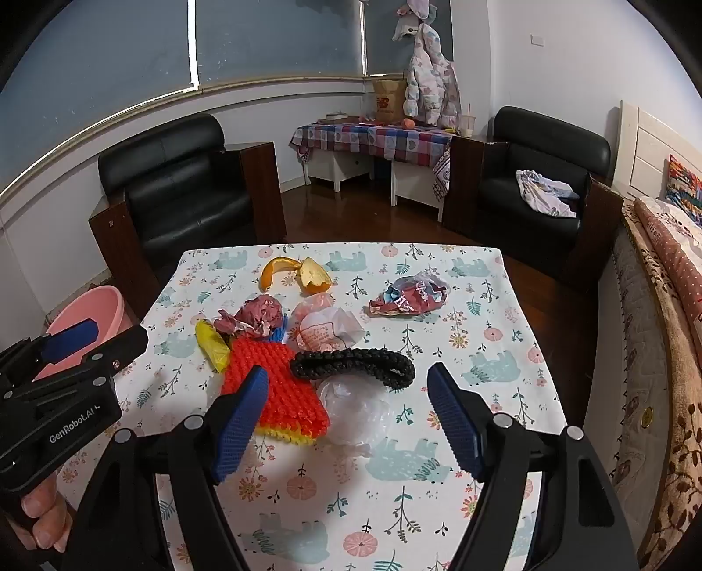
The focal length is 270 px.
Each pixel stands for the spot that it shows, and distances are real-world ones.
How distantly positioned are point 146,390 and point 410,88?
6.132 feet

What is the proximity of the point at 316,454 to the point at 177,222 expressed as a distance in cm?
113.2

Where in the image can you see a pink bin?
(86, 312)

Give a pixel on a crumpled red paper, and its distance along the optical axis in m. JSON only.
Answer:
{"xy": [256, 316], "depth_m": 0.200}

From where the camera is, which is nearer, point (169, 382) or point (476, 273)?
point (169, 382)

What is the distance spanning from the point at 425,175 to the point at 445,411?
1.575m

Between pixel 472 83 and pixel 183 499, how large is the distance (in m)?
2.088

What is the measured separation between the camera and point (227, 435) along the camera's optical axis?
2.74 inches

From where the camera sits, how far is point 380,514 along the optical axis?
0.145m

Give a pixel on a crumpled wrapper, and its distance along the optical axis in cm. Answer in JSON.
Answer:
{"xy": [410, 297], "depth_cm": 28.2}

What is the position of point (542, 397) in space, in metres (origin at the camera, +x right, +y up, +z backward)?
(0.182, -0.094, -0.195)

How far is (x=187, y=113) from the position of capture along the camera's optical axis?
1.158 metres

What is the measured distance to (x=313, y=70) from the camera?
1.590 metres

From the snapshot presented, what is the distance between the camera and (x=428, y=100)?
4.262ft

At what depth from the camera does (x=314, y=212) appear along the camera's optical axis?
1701 millimetres

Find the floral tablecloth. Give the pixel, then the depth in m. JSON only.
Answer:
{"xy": [504, 351], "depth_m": 0.245}

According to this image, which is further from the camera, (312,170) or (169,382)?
(312,170)

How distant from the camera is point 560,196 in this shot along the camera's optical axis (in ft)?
3.192

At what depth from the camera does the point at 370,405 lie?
17.1 cm

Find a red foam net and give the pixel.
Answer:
(276, 391)

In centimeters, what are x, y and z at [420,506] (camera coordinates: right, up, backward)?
(5.1, -15.0, -14.7)

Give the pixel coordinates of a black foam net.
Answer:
[356,367]

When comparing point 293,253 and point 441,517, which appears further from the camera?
point 293,253
